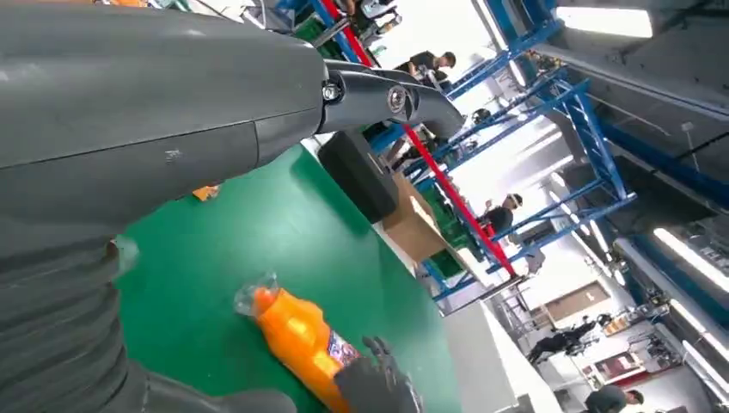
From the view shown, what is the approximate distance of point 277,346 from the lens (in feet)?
1.345

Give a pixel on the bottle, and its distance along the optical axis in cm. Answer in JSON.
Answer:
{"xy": [297, 336], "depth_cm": 41.0}

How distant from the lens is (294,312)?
42.0cm

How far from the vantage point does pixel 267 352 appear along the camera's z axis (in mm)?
423

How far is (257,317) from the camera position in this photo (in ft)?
1.360

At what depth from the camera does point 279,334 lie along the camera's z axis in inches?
16.04
